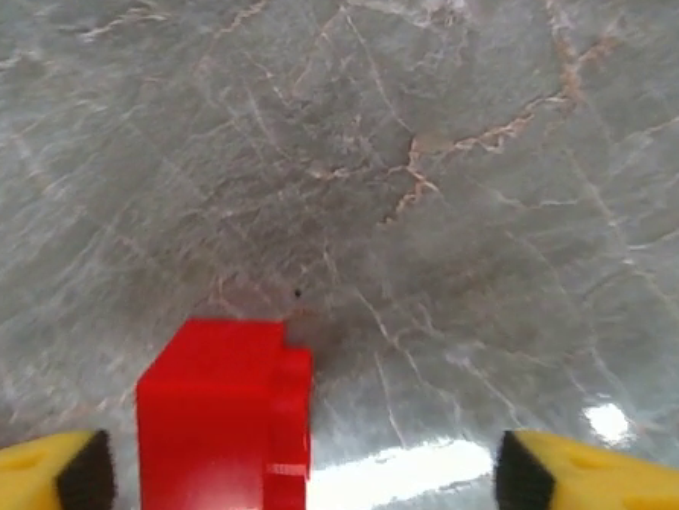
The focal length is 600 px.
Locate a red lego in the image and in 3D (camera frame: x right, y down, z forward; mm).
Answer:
(219, 437), at (-17, 26, 86)

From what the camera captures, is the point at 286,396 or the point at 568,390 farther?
the point at 568,390

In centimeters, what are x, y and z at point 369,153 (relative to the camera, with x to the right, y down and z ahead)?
(0.5, -1.9, 10.9)

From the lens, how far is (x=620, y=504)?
7.0 cm

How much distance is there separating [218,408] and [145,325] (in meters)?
0.038

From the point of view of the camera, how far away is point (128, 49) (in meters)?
0.105

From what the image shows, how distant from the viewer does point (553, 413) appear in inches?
4.67

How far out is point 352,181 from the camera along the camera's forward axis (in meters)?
0.110

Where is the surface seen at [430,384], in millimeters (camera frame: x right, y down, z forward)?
(17, 25, 117)

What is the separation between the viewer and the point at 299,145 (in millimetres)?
108

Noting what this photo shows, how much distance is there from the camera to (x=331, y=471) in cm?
12.1

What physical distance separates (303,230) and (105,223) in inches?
1.50

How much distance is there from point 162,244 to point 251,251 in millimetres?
17

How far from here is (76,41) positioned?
104mm

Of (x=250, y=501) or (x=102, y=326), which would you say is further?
(x=102, y=326)

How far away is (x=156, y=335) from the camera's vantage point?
11.6 centimetres

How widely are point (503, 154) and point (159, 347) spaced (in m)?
0.075
